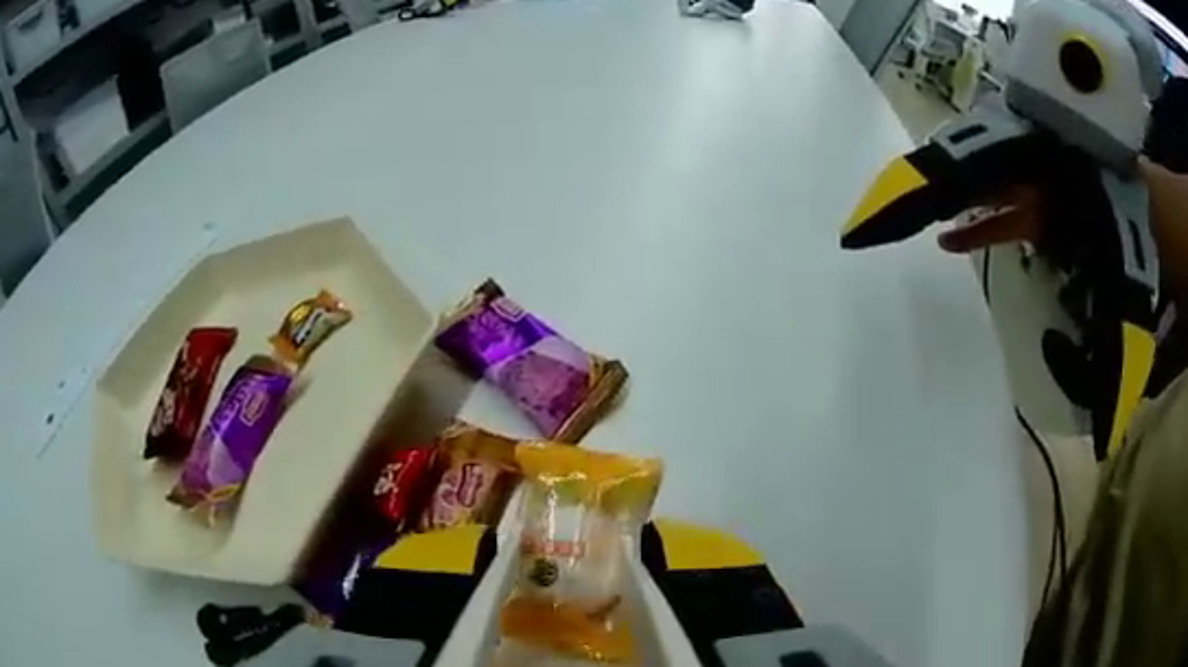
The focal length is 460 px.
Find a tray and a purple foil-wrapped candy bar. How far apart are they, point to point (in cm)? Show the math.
Tray: at (346, 394), depth ≈ 18.9 cm
Purple foil-wrapped candy bar: at (561, 383), depth ≈ 17.6 cm
Difference across the image ≈ 9.6 cm
Depth difference = 18.9 − 17.6 = 1.3 cm
Distance = √(difference across the image² + depth difference²) = √(9.6² + 1.3²) = 9.7 cm
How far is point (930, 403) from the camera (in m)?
0.168
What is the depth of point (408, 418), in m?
0.183
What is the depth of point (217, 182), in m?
0.393
